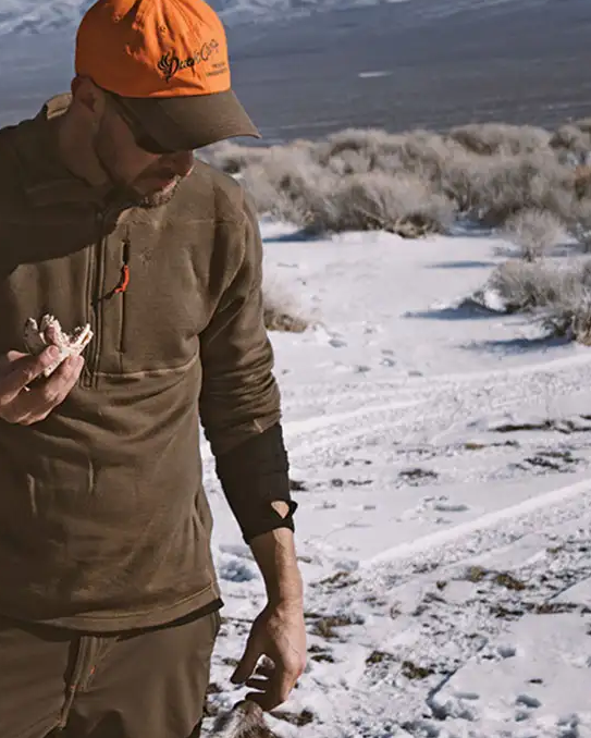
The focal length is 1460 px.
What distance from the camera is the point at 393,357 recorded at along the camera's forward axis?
429 inches

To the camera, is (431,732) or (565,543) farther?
(565,543)

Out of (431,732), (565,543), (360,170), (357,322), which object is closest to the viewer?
(431,732)

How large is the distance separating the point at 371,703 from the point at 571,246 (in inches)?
466

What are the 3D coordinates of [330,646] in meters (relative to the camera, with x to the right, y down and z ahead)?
(0.13, 1.06, 5.62)

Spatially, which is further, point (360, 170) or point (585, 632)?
point (360, 170)

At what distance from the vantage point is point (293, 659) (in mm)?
2952

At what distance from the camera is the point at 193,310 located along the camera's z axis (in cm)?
269

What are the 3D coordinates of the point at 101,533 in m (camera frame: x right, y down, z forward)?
(-0.35, 0.30, 2.60)

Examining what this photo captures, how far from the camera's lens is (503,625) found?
581 cm

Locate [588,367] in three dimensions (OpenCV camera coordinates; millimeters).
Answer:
(2050, -10, 10481)

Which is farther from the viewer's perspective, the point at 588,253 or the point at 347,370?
the point at 588,253

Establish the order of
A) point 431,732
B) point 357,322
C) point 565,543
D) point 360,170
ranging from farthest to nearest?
point 360,170
point 357,322
point 565,543
point 431,732

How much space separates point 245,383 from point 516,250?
13.3m

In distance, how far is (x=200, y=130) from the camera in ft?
7.95

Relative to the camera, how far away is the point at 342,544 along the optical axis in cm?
687

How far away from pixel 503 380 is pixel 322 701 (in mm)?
5401

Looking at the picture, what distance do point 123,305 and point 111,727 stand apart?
0.80 m

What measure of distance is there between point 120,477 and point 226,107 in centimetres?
68

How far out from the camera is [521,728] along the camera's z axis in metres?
4.84

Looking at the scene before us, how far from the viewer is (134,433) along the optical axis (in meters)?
2.62

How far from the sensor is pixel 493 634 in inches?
225

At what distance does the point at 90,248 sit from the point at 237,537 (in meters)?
4.29
